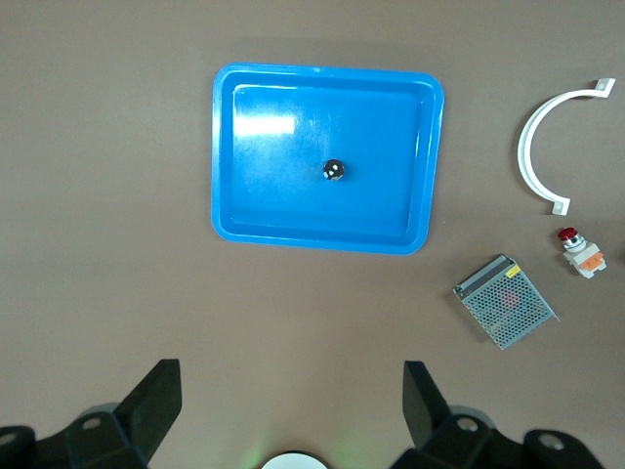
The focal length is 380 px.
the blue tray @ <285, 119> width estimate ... 33 centimetres
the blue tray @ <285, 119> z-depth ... 58 centimetres
